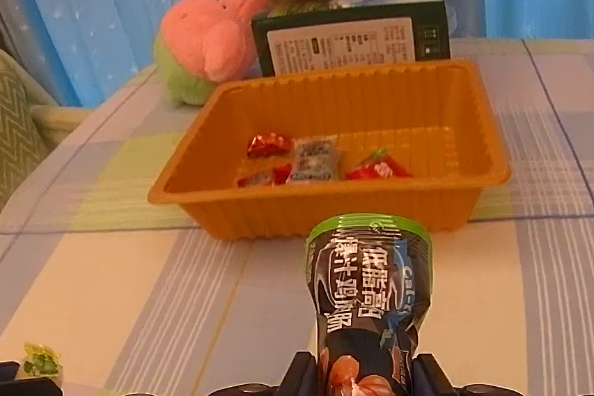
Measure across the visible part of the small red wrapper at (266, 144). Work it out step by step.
Physical span ≈ 4.5 cm
Opposite edges: (248, 147), (291, 141)
Span in pixels = sqrt((291 - 248)^2 + (147 - 141)^2) = 43 px
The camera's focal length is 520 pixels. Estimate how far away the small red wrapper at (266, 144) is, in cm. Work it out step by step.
Distance from the camera = focal length * physical span / span in pixels = 520 * 4.5 / 43 = 54.4 cm
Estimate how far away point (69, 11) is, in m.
1.136
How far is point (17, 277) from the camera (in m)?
0.448
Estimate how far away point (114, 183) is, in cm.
54.3
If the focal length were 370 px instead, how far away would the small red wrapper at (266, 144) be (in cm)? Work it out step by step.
Distance from the camera = focal length * physical span / span in pixels = 370 * 4.5 / 43 = 38.7 cm
